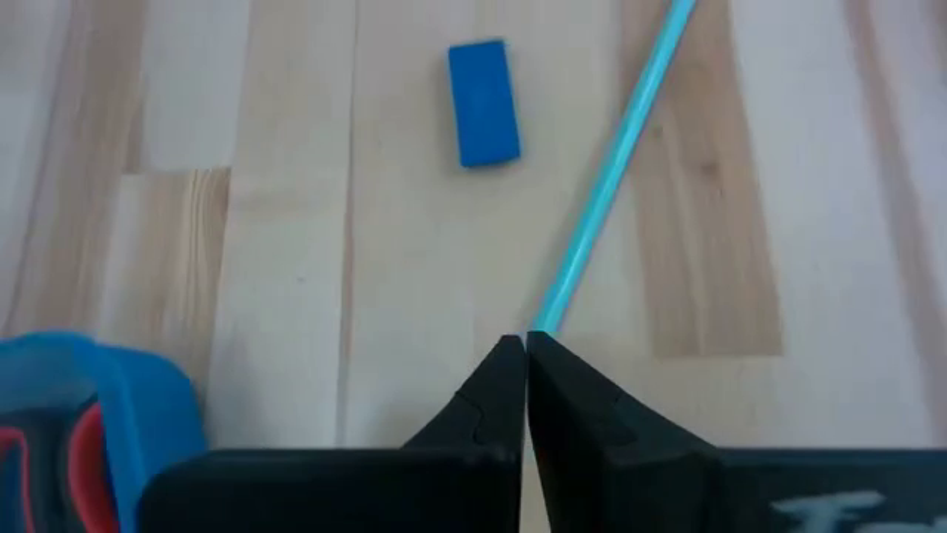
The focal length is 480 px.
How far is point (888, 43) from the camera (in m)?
0.151
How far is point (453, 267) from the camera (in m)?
0.152
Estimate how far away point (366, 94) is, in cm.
17.1
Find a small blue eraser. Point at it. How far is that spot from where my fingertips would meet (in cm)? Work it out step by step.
Where the fingertips would meet: at (522, 355), depth: about 11.0 cm
Small blue eraser: at (489, 135), depth: about 15.8 cm
Ahead = object depth - fingertip depth = 15.8 - 11.0 = 4.8 cm
Right of the fingertips: about -0.7 cm
Down from the fingertips: about -6.4 cm
Total distance = sqrt(ahead^2 + right^2 + down^2) = sqrt(4.8^2 + (-0.7)^2 + (-6.4)^2) = 8.0 cm
